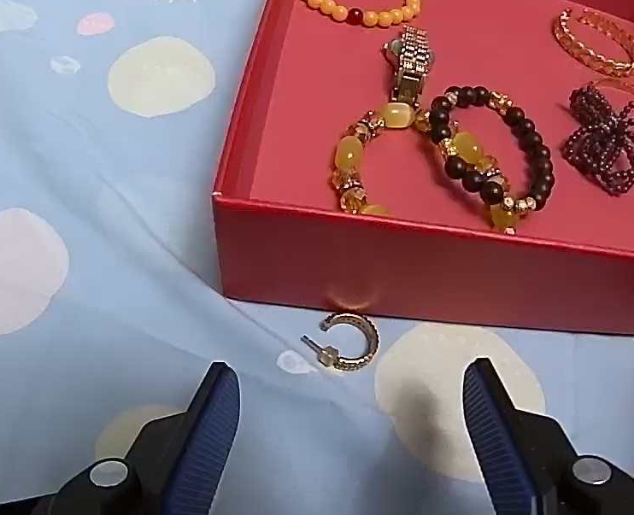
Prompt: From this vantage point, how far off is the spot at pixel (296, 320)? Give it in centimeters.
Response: 15.1 cm

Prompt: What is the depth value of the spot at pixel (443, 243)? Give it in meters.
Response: 0.119 m

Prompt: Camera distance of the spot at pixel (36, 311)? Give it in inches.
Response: 5.5 in

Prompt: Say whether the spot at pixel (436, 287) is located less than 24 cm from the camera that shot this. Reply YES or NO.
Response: YES

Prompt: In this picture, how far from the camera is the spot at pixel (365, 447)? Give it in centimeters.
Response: 13.4 cm

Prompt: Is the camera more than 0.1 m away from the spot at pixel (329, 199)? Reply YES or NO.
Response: YES

